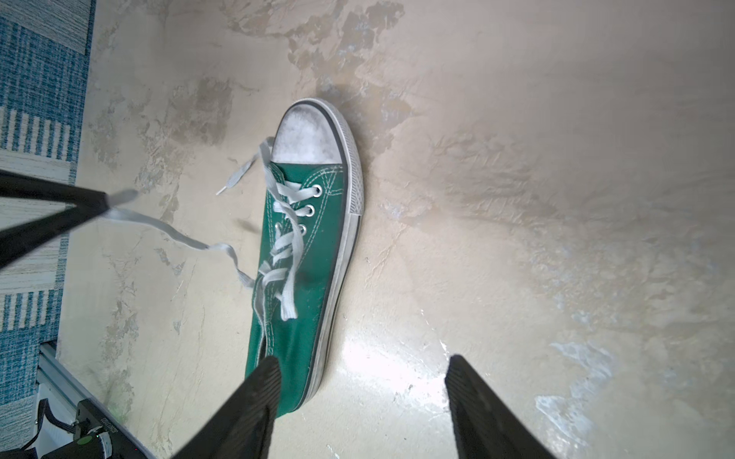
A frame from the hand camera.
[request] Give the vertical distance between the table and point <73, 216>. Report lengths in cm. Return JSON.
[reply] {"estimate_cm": 13.2}
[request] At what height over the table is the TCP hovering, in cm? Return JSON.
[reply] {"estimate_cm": 12.3}
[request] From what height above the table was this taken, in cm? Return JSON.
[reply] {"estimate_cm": 21.0}
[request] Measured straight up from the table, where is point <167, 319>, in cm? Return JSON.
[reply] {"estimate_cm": 0.0}
